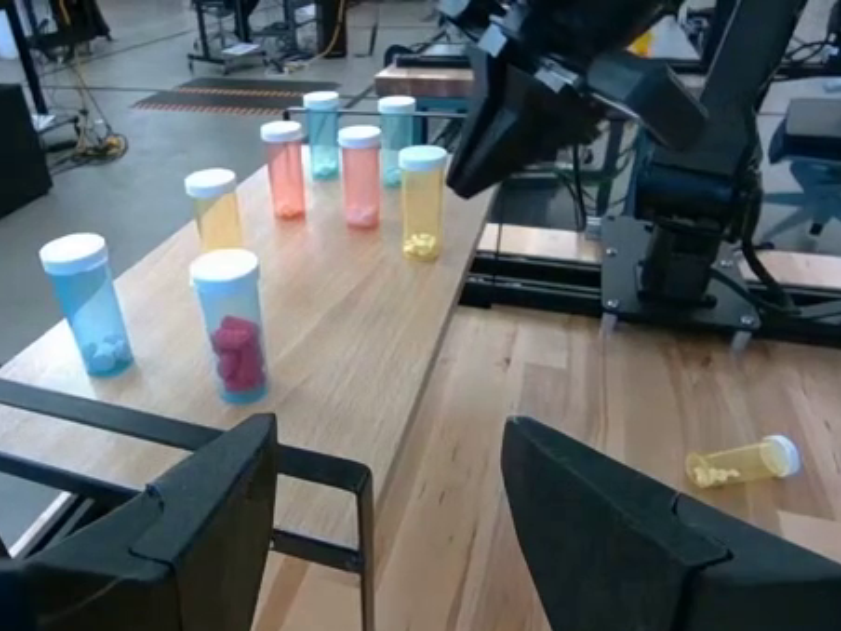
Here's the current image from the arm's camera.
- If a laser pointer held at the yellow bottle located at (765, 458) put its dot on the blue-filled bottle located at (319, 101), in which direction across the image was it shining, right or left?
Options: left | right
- left
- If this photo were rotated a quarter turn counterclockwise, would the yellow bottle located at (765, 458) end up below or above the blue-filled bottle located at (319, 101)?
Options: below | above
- above
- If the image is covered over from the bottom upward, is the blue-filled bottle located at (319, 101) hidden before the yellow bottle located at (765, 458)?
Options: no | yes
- no
